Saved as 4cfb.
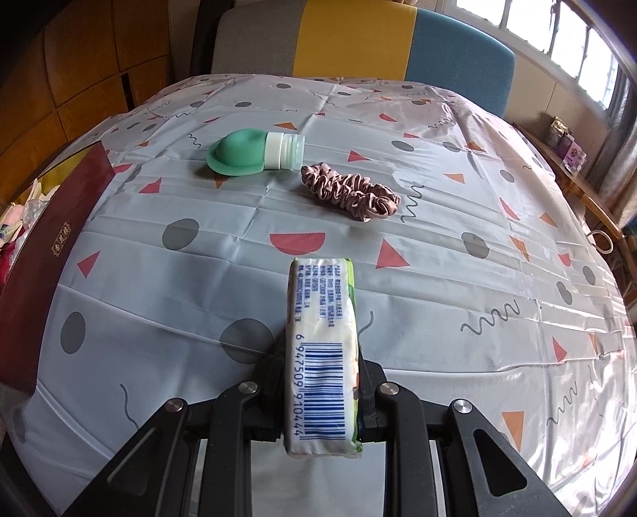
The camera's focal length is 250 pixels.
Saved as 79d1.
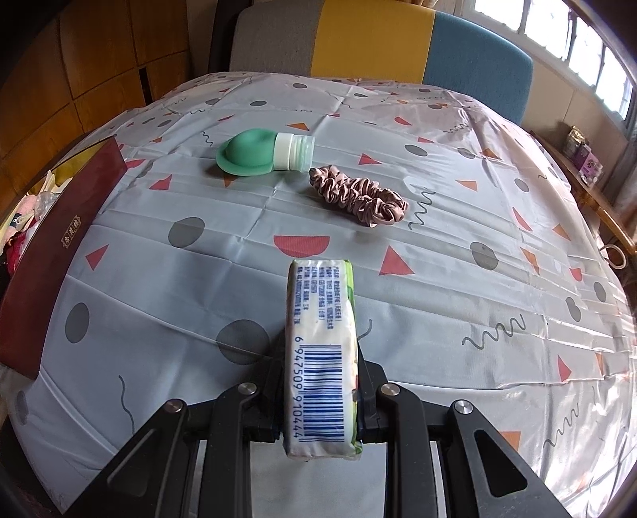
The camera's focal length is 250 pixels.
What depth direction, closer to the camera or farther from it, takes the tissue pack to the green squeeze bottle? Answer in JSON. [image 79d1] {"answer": "farther"}
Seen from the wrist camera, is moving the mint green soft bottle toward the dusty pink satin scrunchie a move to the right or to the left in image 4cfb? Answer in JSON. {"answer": "right"}
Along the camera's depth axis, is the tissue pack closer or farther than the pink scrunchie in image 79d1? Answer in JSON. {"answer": "closer"}
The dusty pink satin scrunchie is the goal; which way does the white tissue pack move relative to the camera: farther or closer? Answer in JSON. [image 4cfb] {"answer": "farther"}
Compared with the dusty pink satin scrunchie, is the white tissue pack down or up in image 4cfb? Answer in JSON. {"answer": "down"}
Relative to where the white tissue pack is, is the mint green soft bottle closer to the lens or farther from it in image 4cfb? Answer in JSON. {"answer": "farther"}
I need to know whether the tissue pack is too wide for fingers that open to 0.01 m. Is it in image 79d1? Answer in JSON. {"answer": true}
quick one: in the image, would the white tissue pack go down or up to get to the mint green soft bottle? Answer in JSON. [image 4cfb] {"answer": "up"}
